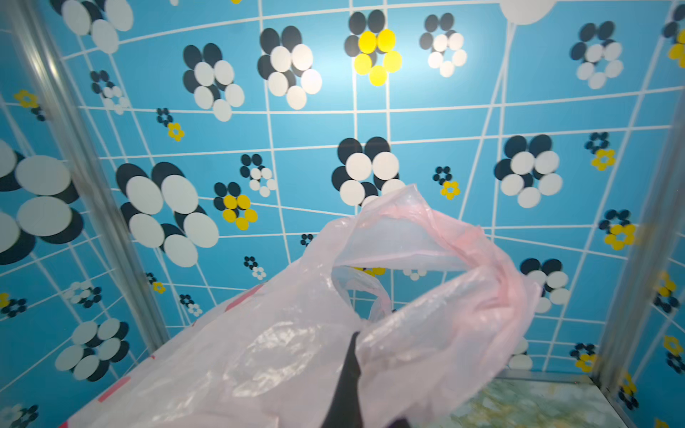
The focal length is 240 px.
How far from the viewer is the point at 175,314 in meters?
0.68

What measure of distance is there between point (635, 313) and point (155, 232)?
110.0 cm

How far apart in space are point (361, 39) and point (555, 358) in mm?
822

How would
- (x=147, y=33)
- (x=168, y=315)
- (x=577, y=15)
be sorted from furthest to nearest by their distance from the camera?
(x=168, y=315) > (x=147, y=33) > (x=577, y=15)

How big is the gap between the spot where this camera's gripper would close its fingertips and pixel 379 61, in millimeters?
455

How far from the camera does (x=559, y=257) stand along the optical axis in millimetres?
519

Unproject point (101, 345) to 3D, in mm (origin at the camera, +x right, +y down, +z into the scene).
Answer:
(-621, 307, 581)

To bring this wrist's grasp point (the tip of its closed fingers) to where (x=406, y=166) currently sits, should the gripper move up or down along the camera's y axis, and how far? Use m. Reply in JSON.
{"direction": "up", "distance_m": 0.133}

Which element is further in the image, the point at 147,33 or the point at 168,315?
the point at 168,315

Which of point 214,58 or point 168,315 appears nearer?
point 214,58

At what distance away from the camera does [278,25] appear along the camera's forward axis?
430 millimetres

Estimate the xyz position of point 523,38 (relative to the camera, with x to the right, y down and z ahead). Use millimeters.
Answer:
(283, -271, 405)

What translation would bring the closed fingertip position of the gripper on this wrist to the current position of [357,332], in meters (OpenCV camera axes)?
(0.000, -0.001, 0.008)

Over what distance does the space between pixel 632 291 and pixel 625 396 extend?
0.24 m

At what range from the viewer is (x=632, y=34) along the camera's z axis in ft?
1.28

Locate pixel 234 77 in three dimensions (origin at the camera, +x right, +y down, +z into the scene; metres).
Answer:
(-0.237, -0.239, 0.464)

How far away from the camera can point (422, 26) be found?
412 mm

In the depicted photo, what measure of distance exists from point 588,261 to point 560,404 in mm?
299

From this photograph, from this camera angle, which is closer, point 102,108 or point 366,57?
point 366,57

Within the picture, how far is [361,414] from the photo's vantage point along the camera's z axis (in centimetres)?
6.2

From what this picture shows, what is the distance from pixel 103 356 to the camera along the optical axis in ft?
1.92

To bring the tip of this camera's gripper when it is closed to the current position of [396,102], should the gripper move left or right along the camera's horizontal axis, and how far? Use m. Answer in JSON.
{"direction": "right", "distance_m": 0.076}

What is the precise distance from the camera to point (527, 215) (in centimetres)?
50.0

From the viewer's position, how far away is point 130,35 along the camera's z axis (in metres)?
0.46

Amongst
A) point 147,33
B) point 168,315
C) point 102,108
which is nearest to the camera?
point 147,33

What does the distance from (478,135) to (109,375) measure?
1005 millimetres

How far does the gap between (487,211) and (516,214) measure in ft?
0.20
